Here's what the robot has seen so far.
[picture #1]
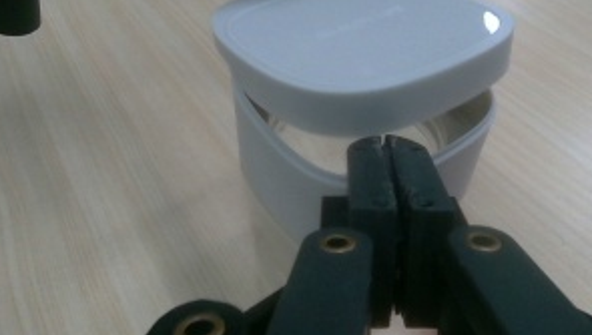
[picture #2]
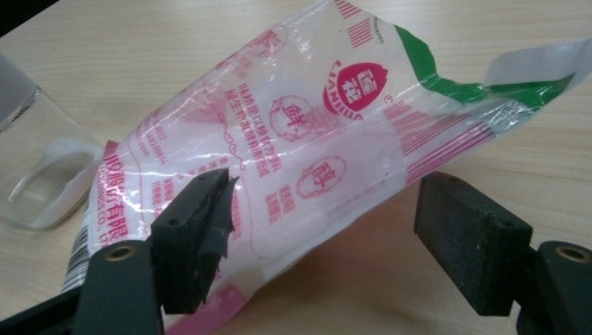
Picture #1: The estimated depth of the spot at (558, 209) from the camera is 226 mm.
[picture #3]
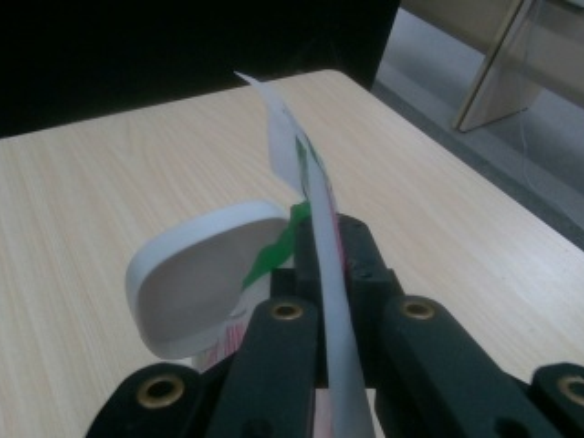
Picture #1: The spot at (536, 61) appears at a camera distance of 320 mm.
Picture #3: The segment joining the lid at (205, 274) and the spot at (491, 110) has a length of 1895 mm.
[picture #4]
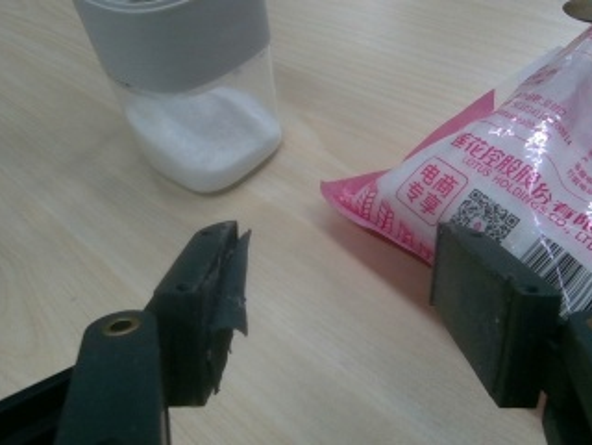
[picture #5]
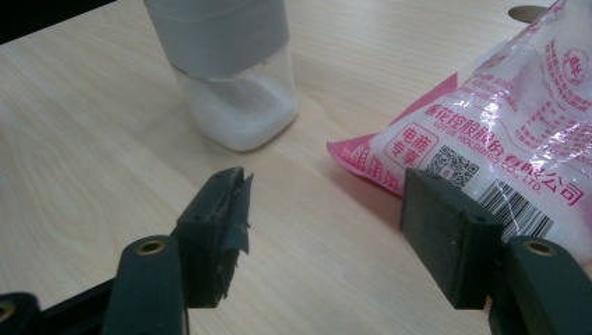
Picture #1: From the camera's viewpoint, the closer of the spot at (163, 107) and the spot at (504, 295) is the spot at (504, 295).
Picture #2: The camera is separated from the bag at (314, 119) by 128 mm.
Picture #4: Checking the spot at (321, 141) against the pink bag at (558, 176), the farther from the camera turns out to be the spot at (321, 141).
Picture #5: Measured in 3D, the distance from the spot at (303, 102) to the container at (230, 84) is 91 mm.
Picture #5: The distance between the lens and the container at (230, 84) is 190 mm.
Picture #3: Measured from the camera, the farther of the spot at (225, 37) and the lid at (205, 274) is the spot at (225, 37).
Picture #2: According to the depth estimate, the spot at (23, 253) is 189 mm from the camera.
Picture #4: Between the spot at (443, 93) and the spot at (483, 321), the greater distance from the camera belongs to the spot at (443, 93).
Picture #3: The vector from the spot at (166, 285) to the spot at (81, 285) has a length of 213 mm.
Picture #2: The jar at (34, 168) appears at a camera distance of 182 mm.
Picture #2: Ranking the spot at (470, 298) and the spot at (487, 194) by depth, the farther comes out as the spot at (487, 194).
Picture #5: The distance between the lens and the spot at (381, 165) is 178 mm.
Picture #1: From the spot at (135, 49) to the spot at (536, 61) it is 305 mm.
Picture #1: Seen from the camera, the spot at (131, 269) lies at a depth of 207 mm.
